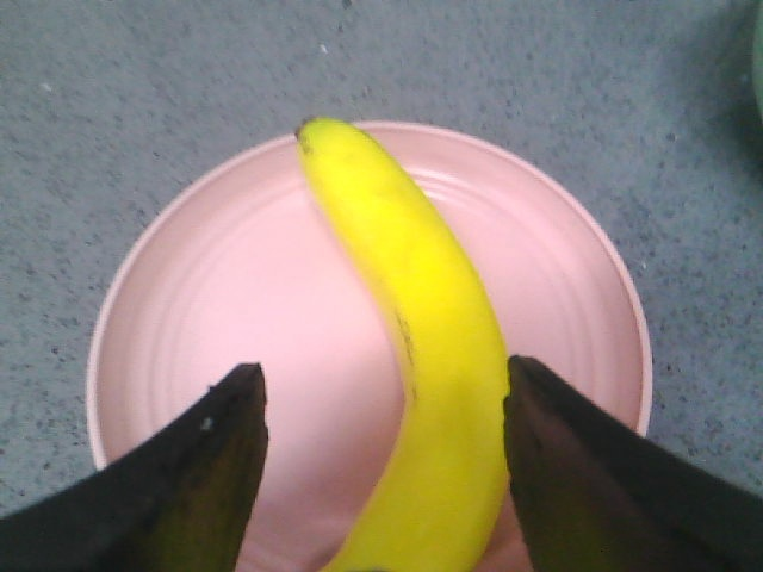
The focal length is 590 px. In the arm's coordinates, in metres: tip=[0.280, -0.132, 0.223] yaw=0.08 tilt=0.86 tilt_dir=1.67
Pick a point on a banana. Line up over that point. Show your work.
Banana: at (427, 517)
Going straight down, the gripper lands at: (375, 484)
Offset right in the picture ≈ 0.014 m
Offset up in the picture ≈ -0.009 m
Picture right, in the arm's axes = (cos(yaw), sin(yaw)) = (cos(0.08), sin(0.08)) = (0.997, 0.080)
Picture up, in the arm's axes = (-sin(yaw), cos(yaw)) = (-0.080, 0.997)
Move = offset right · picture right + offset up · picture up = 0.014 · (0.997, 0.080) + (-0.009) · (-0.080, 0.997) = (0.015, -0.008) m
Goal = tip + move = (0.280, -0.132) + (0.015, -0.008) = (0.295, -0.140) m
Length of the move = √(0.015² + (-0.008)²) = 0.017 m
Already lined up (within 0.02 m)? 0.017 < 0.02, so yes
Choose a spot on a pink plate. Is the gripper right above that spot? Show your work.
Pink plate: at (240, 274)
Going straight down, the gripper lands at: (375, 484)
Offset right in the picture ≈ -0.060 m
Offset up in the picture ≈ 0.089 m
Picture right, in the arm's axes = (cos(yaw), sin(yaw)) = (cos(0.08), sin(0.08)) = (0.997, 0.080)
Picture up, in the arm's axes = (-sin(yaw), cos(yaw)) = (-0.080, 0.997)
Move = offset right · picture right + offset up · picture up = -0.060 · (0.997, 0.080) + 0.089 · (-0.080, 0.997) = (-0.067, 0.084) m
Goal = tip + move = (0.280, -0.132) + (-0.067, 0.084) = (0.213, -0.048) m
Length of the move = √((-0.067)² + 0.084²) = 0.107 m
Lined up (within 0.02 m)? 0.107 ≥ 0.02, so no
